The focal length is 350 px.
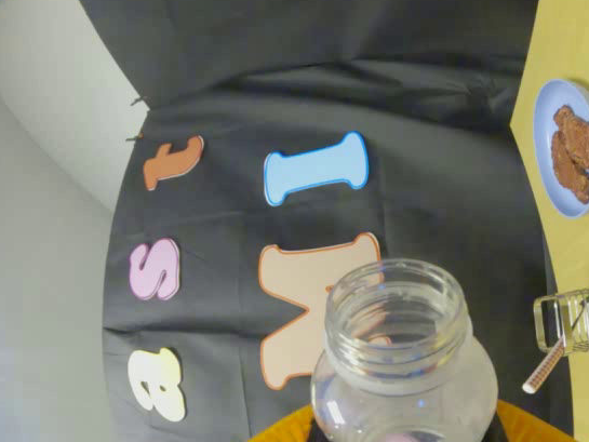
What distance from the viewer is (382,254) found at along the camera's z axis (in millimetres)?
720

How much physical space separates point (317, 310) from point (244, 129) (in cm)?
67.4

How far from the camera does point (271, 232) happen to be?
33.96 inches

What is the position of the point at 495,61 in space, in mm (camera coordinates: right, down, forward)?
(492, -532, 771)

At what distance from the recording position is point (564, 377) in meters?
0.460

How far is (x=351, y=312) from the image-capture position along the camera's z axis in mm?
94

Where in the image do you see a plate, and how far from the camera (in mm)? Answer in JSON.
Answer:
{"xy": [573, 148], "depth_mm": 326}

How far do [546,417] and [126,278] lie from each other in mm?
1210

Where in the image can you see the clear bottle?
[403, 382]

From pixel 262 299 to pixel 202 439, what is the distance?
18.86 inches

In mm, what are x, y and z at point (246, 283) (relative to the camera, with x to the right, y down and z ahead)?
(-118, 165, 836)

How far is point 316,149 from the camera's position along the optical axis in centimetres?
91.2

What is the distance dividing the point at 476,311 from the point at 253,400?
1.804 ft

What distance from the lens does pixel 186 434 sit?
784 millimetres

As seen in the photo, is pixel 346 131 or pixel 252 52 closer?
pixel 346 131

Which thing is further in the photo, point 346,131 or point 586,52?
point 346,131

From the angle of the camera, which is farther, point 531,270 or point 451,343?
point 531,270

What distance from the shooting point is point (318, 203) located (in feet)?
2.762

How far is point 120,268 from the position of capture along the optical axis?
109.2 cm
